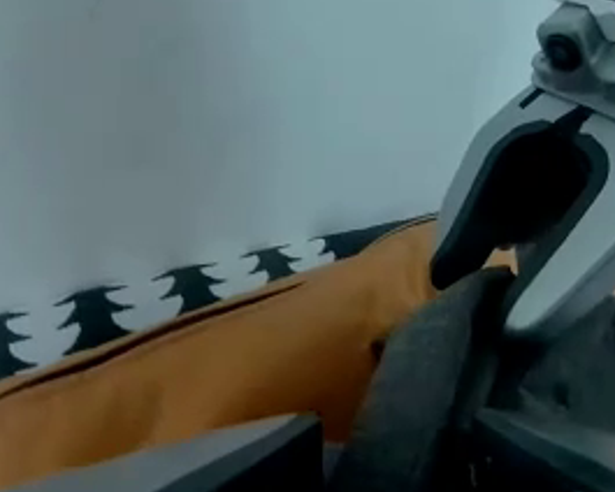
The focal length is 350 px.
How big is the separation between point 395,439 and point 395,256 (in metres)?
0.17

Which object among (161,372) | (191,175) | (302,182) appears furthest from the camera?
(302,182)

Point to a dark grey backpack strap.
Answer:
(435, 372)

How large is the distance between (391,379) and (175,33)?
206 mm

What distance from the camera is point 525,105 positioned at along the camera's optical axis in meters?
0.15

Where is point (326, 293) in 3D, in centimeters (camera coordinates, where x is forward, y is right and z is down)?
(20.5, 1.0, 2.8)

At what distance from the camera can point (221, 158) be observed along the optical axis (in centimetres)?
23.9

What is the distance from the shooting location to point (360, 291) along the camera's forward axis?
21.0 cm

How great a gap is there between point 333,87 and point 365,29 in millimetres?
51

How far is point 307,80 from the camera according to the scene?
9.38 inches

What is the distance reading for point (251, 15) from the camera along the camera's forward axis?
0.20m

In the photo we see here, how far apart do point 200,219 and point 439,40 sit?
0.25 metres

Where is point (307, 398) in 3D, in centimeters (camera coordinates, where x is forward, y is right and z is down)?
(15.4, -0.2, 6.9)

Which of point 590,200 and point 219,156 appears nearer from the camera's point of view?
point 590,200

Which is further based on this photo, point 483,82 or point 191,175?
point 483,82

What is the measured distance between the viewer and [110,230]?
0.22m

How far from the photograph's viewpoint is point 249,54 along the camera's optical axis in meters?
0.21

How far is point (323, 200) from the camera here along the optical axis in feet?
0.99
